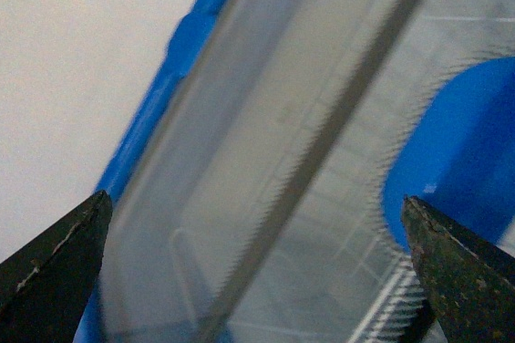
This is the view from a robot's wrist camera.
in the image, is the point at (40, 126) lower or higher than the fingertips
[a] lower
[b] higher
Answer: [b]
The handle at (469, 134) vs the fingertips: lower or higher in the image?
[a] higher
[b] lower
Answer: [a]
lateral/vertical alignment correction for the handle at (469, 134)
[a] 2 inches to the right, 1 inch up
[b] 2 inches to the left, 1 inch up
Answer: [a]
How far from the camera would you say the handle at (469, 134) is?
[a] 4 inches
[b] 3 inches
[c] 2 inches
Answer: [a]
